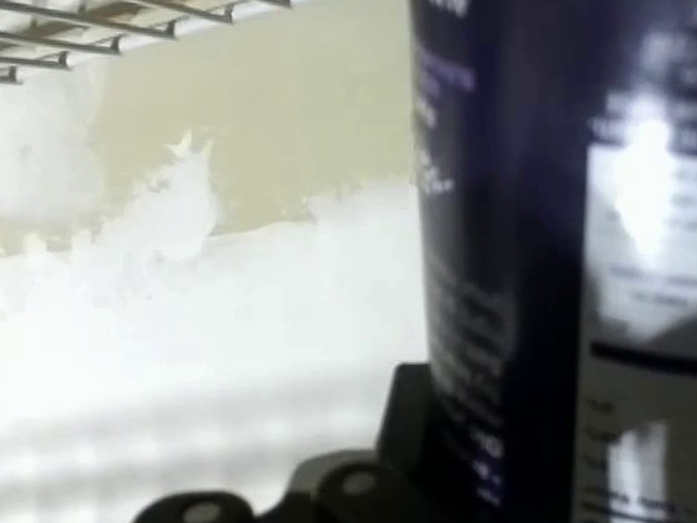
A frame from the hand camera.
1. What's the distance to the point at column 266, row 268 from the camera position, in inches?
15.6 in
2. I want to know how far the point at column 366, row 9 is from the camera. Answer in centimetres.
36.0 cm
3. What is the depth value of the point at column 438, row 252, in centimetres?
11.6 cm
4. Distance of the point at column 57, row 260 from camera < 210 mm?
No
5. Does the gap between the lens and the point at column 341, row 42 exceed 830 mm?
No
